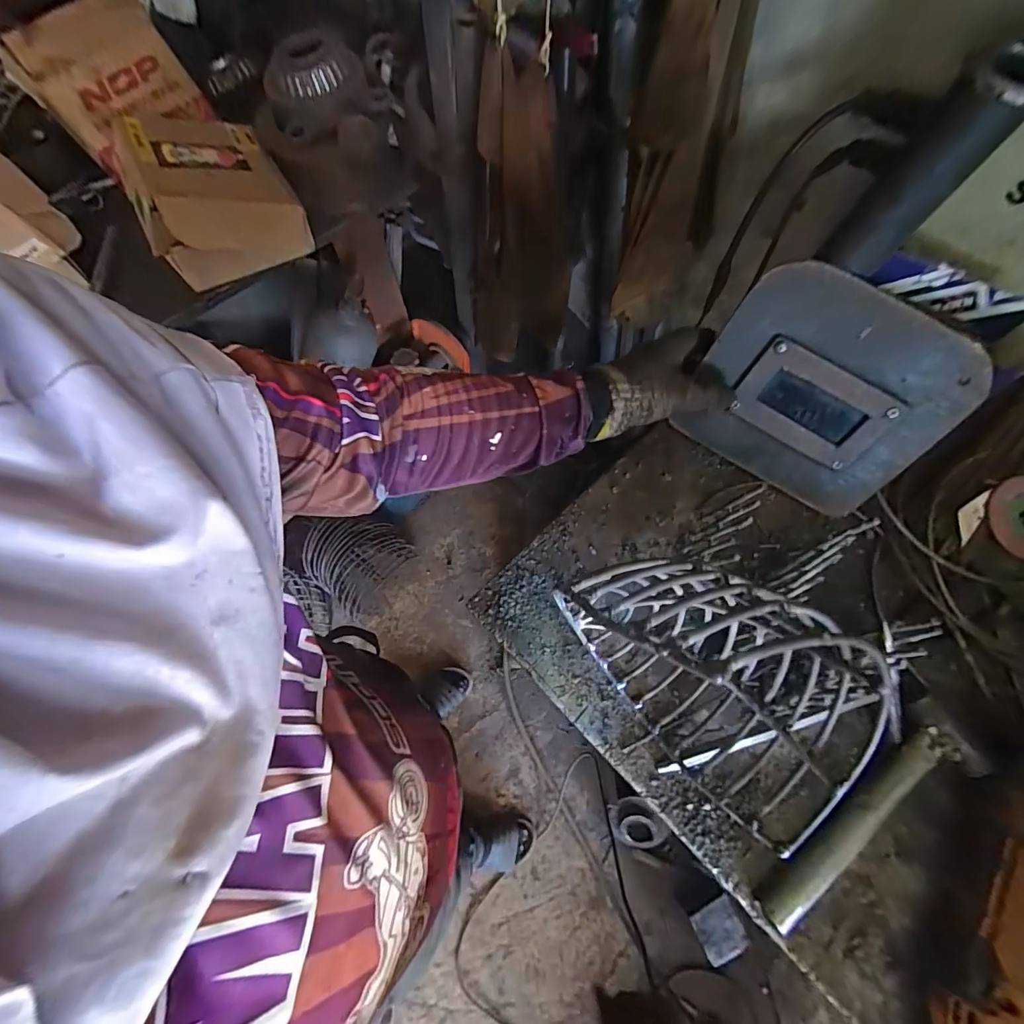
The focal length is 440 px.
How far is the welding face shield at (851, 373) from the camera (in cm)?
43.1
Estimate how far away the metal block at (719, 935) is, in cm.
97.9
